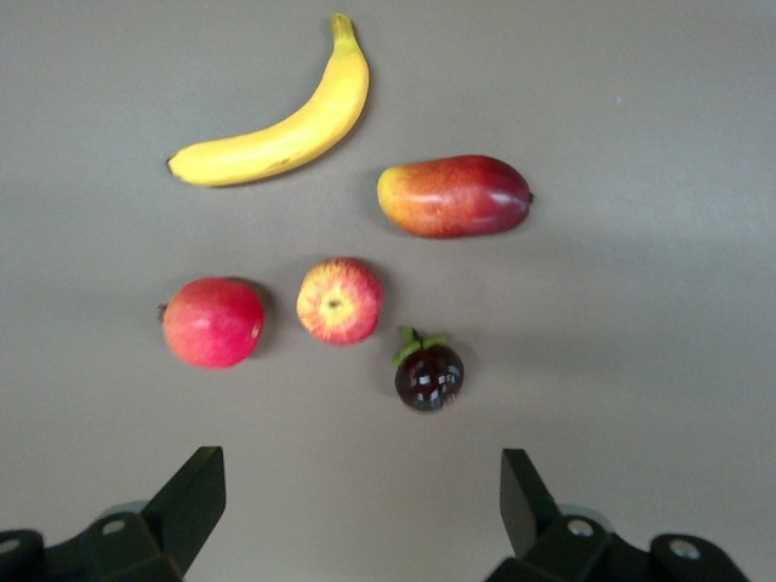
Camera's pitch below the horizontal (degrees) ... 79°
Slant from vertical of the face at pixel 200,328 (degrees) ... 88°
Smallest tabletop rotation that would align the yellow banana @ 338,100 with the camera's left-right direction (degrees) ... 40°
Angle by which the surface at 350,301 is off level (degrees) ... 3°
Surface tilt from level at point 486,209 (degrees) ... 17°
